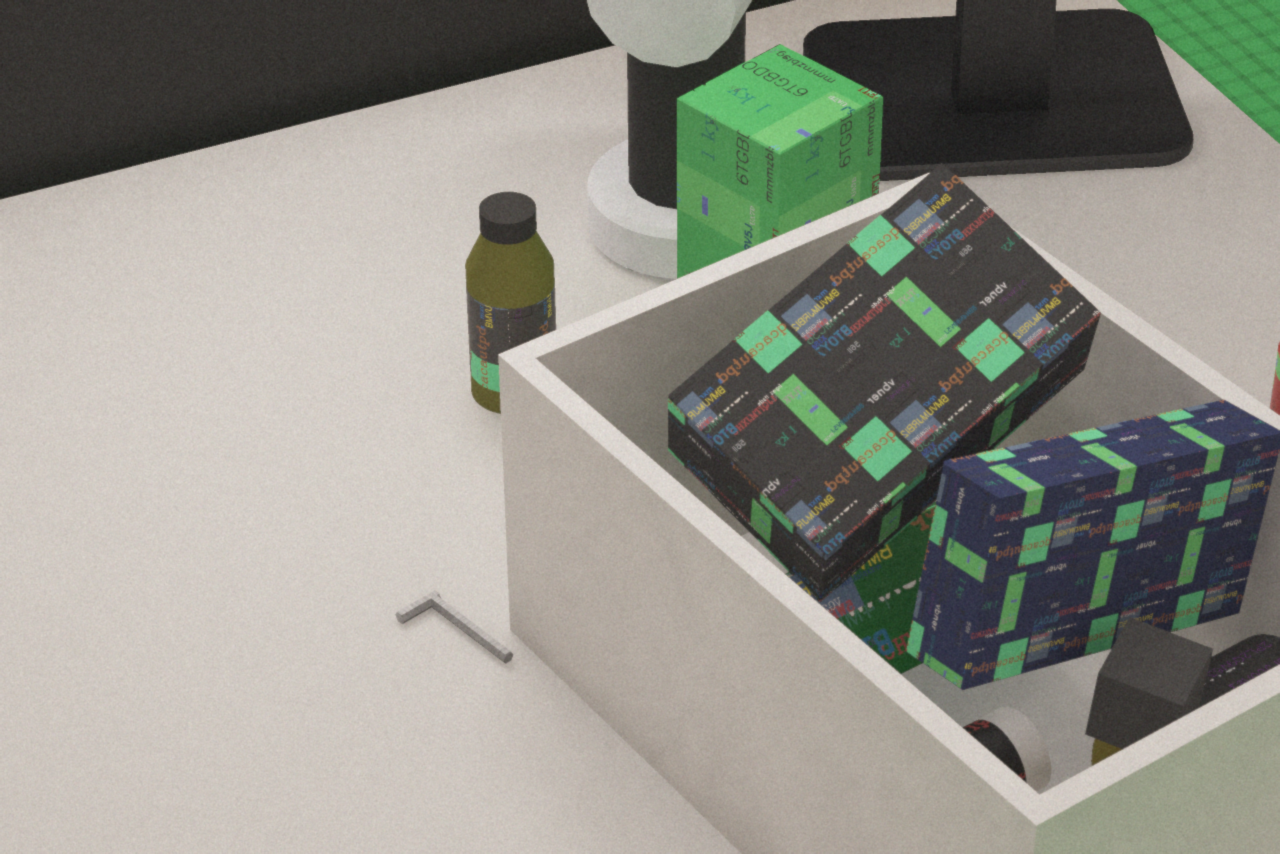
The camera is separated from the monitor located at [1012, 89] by 2.0 metres.
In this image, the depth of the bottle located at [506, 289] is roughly 1.7 metres.
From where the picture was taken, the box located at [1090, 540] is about 1.4 metres away.
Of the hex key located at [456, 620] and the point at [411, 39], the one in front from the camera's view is the hex key located at [456, 620].
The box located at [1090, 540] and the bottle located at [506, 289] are 0.4 metres apart.
